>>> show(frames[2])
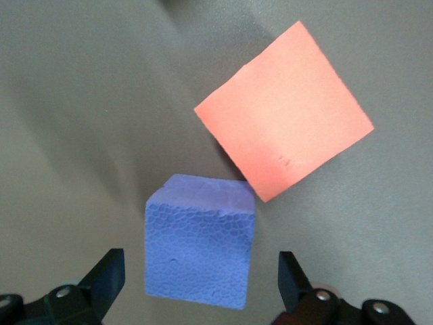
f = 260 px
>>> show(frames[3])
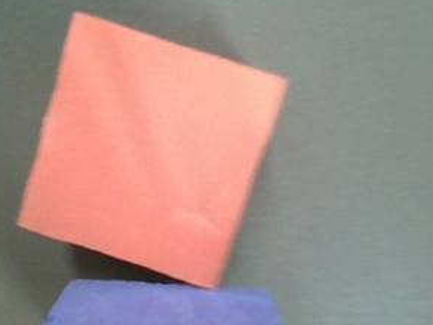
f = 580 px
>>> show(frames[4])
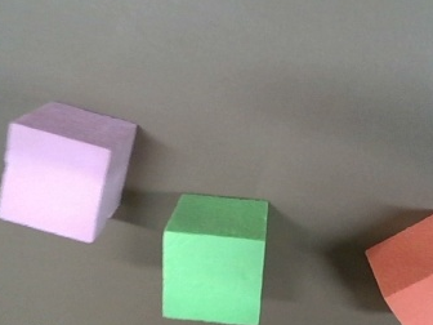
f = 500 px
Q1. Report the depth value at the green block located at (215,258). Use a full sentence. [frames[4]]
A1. Looking through the camera, the green block located at (215,258) is about 29.9 centimetres away.

